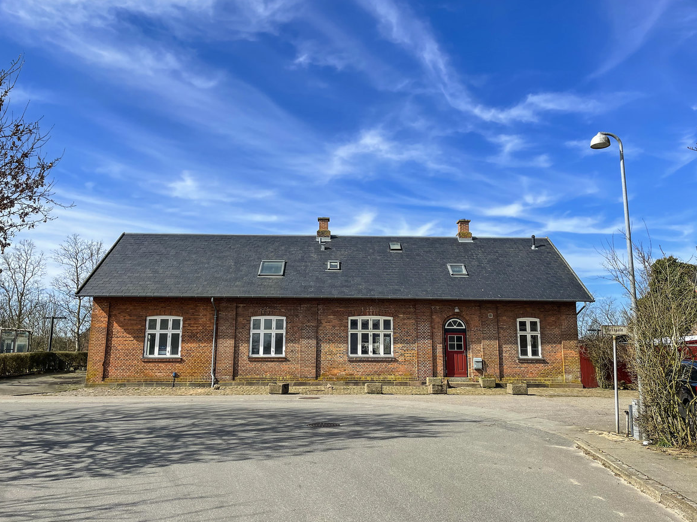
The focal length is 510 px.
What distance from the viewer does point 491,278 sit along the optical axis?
2435 cm

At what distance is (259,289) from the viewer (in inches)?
908

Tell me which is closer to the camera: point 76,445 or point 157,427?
point 76,445

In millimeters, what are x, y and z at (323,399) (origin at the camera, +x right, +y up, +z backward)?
(-873, -4779, -17712)

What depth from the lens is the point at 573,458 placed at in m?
8.97

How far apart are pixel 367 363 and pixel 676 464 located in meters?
15.4

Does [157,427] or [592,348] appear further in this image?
[592,348]

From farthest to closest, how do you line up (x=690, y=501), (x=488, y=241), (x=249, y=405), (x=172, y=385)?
(x=488, y=241) > (x=172, y=385) > (x=249, y=405) > (x=690, y=501)

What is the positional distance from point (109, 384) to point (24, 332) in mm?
16399

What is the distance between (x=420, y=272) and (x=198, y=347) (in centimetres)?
1071

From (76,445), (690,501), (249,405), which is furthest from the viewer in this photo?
(249,405)

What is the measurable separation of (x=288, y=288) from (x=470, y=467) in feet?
52.7

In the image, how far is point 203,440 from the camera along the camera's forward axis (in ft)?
31.8

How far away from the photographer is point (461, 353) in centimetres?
2326

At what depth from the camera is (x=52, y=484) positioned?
6761mm

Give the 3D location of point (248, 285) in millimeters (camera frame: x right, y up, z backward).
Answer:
(-4499, -1114, -23271)

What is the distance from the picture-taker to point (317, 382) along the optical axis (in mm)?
22343

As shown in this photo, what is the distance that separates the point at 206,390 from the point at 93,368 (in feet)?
18.0

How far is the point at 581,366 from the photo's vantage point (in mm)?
23865

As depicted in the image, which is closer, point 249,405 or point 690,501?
point 690,501

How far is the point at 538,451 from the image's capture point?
30.8ft

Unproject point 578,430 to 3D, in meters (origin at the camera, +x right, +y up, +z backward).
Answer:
(5.28, -3.90, -11.81)

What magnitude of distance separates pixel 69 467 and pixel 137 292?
1564 centimetres
